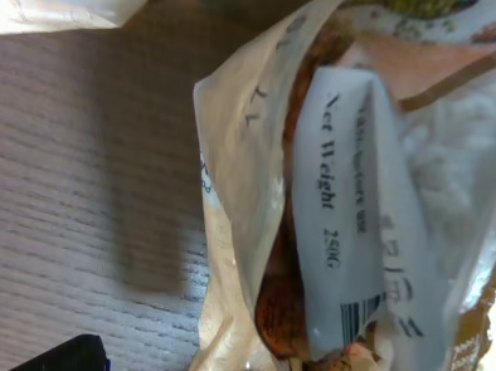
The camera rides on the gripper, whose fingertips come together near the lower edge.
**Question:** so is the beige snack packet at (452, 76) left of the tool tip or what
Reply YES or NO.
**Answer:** NO

